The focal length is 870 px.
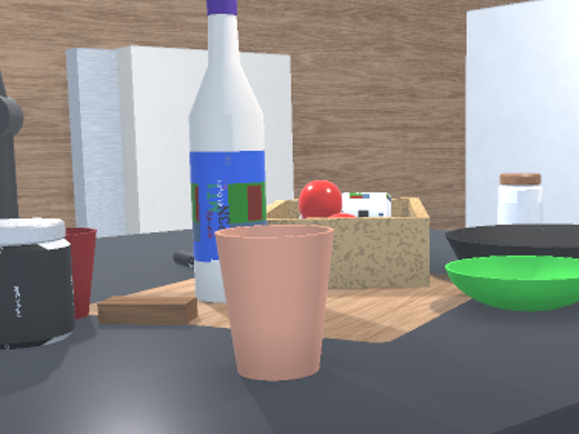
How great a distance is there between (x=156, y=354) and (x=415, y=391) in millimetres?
219

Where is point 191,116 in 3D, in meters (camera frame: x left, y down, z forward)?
(0.096, -0.099, 0.879)

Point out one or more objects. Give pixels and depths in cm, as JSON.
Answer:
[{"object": "bowl", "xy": [522, 290], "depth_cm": 74.9}, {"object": "cup", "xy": [276, 297], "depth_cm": 57.6}, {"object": "pan", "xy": [567, 236], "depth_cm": 110.0}, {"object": "bottle", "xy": [224, 150], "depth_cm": 86.4}]

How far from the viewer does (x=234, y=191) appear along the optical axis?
34.20 inches

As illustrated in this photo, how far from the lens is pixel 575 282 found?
0.746 metres

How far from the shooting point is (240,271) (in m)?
0.579

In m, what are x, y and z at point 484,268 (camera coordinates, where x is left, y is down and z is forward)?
(-0.200, 0.053, 0.881)

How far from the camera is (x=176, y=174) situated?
2.804 m

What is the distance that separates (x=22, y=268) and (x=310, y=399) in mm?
280

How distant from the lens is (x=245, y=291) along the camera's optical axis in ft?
1.906

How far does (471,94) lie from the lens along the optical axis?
2067 millimetres

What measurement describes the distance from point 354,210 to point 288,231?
19.42 inches

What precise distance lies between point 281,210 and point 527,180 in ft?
1.087

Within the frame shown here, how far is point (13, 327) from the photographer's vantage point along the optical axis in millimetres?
700

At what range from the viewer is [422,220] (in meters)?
0.927
